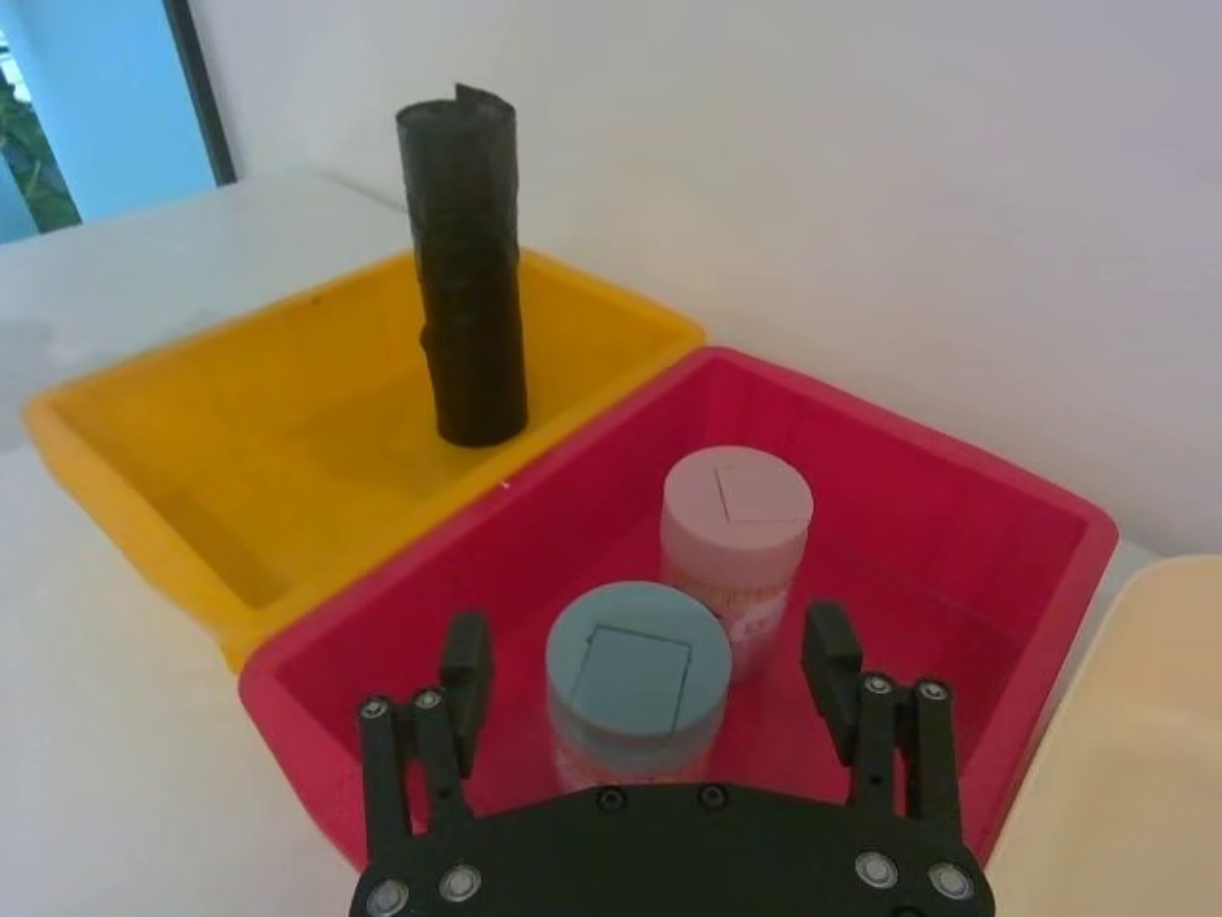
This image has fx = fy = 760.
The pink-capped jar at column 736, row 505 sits 0.25 meters from the camera.
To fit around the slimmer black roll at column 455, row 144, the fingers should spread 0.04 meters.
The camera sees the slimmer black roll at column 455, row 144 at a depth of 0.29 meters.
